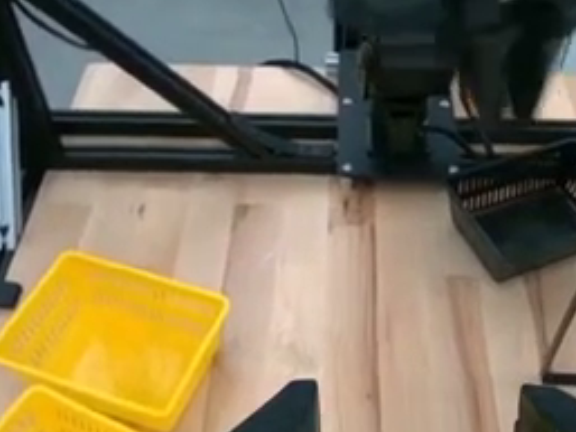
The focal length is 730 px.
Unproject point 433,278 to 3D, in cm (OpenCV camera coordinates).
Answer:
(13.3, 5.7, 65.2)

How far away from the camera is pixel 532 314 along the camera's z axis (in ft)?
2.03

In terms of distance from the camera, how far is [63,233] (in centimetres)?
70.8

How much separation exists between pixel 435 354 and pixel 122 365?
258 millimetres

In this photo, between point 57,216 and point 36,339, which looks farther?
point 57,216

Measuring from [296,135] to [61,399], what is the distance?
37.9cm

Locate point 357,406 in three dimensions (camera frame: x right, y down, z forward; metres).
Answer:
(0.056, 0.151, 0.565)

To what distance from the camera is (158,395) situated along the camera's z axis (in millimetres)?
579

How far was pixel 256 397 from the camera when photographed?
1.885 feet

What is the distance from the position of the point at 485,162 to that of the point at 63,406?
0.46 metres

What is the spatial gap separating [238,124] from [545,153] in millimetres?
303

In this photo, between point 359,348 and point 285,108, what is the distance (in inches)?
12.62

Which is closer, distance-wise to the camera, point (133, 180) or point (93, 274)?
point (93, 274)

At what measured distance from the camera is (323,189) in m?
0.74

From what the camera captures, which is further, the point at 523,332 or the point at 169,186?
the point at 169,186

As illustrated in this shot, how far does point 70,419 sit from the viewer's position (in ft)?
1.71

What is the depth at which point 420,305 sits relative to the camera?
2.069ft

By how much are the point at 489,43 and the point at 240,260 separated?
0.35 meters

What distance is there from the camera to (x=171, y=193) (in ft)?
2.43

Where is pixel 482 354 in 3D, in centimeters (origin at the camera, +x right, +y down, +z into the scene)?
(16.4, 11.6, 59.2)

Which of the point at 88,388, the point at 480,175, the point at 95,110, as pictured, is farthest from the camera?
the point at 95,110

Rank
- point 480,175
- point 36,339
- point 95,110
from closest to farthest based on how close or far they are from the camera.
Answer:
point 36,339 < point 480,175 < point 95,110

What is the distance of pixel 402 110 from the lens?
703 mm
